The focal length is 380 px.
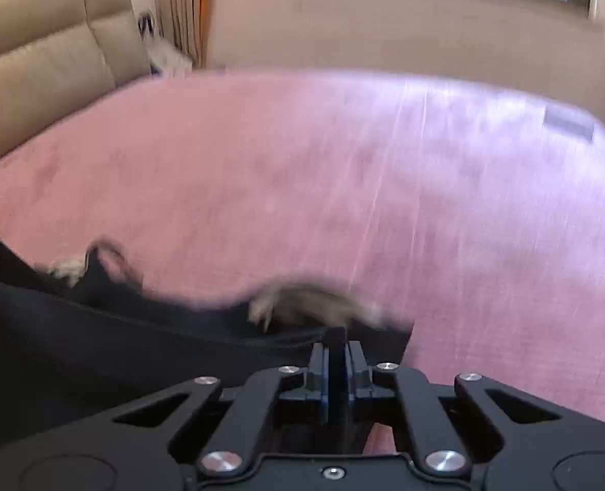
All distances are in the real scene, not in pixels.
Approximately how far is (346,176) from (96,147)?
0.660 m

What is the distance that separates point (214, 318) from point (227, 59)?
78.20 inches

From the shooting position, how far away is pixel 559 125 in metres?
0.850

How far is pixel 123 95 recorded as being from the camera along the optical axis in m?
1.286

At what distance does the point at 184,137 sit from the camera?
814mm

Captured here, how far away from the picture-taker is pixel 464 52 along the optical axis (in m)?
1.538

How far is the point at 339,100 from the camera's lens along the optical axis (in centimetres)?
96.5

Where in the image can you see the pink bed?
(485, 234)

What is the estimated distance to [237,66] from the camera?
1.942 m

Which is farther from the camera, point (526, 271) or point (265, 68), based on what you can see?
point (265, 68)

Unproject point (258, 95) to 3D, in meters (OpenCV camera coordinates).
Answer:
(-0.134, -0.439, 1.054)

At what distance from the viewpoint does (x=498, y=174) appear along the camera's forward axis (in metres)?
0.607

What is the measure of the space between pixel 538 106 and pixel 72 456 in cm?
131.6

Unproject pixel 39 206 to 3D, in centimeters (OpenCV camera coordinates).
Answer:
(-53.4, -8.3, 63.4)

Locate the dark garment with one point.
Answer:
[75, 351]

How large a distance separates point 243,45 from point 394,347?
1.989m

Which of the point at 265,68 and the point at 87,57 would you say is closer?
the point at 87,57

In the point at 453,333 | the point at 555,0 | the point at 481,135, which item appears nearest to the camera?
the point at 453,333

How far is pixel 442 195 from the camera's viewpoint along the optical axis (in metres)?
0.553
